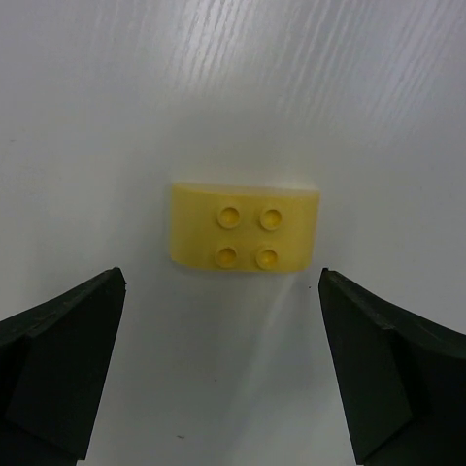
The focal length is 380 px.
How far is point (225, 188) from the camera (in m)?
0.154
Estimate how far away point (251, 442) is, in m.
0.201
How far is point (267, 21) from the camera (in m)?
0.145
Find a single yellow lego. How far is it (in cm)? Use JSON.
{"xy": [244, 228], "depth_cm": 14.8}
